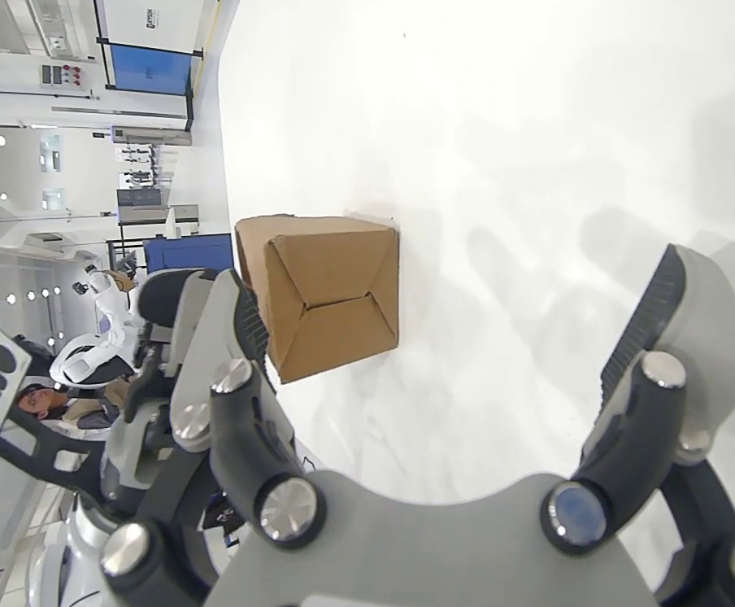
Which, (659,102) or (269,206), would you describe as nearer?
(659,102)

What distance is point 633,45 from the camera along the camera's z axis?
4.23 inches

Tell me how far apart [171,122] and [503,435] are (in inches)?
234.12

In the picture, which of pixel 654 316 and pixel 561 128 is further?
pixel 561 128

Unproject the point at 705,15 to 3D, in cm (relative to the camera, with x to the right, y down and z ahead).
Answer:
(9.9, -8.4, 8.8)

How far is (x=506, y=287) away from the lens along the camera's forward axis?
175 mm

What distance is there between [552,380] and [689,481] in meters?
0.091

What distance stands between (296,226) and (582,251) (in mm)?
161

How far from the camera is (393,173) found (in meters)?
0.243

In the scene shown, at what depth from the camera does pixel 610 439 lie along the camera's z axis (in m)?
0.068

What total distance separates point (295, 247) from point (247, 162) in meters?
0.436

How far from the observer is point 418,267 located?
0.234m

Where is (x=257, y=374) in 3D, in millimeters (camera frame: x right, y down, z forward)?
(-23, 15, 91)

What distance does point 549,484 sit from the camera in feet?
0.207

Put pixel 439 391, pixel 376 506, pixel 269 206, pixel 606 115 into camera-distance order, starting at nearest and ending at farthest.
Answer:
pixel 376 506 < pixel 606 115 < pixel 439 391 < pixel 269 206

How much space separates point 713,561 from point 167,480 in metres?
0.100

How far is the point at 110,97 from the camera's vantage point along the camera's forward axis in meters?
4.663

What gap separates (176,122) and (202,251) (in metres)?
4.676

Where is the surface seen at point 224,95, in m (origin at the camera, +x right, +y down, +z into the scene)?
(-0.258, -0.377, 0.701)

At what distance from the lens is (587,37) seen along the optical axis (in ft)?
0.393

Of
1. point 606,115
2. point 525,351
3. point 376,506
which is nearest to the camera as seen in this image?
point 376,506

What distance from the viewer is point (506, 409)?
0.188m
